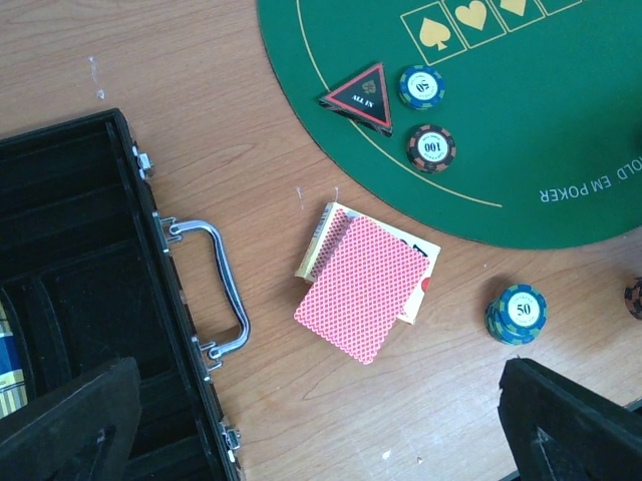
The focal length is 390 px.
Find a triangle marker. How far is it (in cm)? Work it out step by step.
Location: (359, 99)
Edges: (327, 108), (387, 99)
Apparent size = √((387 − 327)² + (108 − 99)²) = 61 px
Physical size ≈ 5.2 cm
Depth = focal length × physical size ÷ apparent size = 390 × 5.2 ÷ 61 = 33.2 cm
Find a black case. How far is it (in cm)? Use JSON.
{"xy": [92, 296], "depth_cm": 28.9}
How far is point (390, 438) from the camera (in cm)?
30.2
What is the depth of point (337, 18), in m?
0.354
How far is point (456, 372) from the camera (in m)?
0.314
